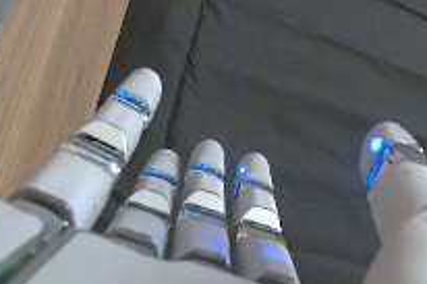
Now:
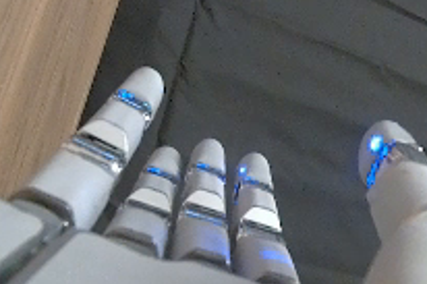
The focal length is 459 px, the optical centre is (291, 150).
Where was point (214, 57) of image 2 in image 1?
[220, 53]
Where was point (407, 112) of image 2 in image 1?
[407, 105]
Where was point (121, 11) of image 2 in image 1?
[130, 11]
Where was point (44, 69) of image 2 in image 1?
[64, 62]
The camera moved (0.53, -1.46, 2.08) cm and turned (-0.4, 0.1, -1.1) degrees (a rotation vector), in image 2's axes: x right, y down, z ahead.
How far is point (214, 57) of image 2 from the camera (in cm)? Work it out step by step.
In image 1: (220, 53)
Lens distortion: small, but non-square pixels can throw off triangulation
Depth ≈ 60.8 cm
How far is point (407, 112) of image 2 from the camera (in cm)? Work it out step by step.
In image 1: (407, 105)
Lens distortion: small
Without the rotation = (407, 105) rotated by (0.4, -0.1, 1.1) degrees = (407, 104)
Parallax in y = 104 - 112 = -8 px, too small to triangulate
Depth ≈ 70.8 cm
